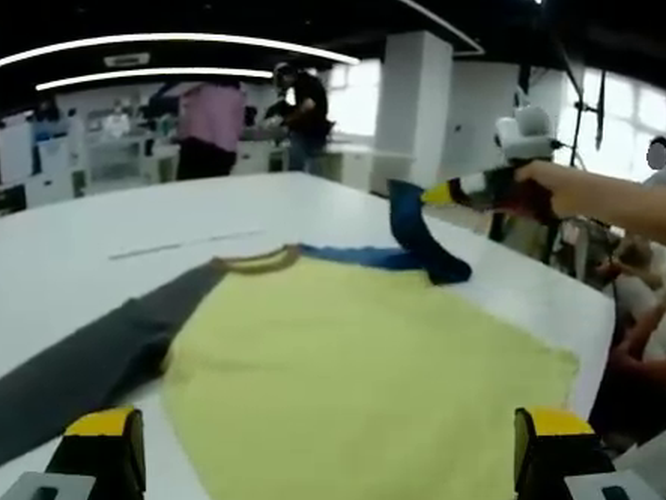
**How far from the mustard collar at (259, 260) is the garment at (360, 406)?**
11.0 inches

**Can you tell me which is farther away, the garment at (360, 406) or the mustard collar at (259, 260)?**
The mustard collar

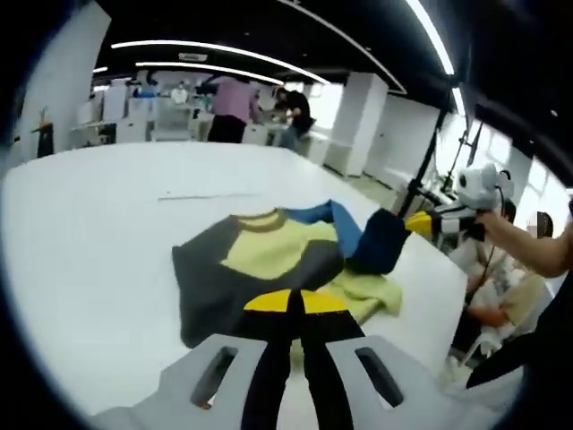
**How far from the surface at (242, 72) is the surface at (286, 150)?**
227.9 inches

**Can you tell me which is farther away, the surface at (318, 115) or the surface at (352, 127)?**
The surface at (318, 115)

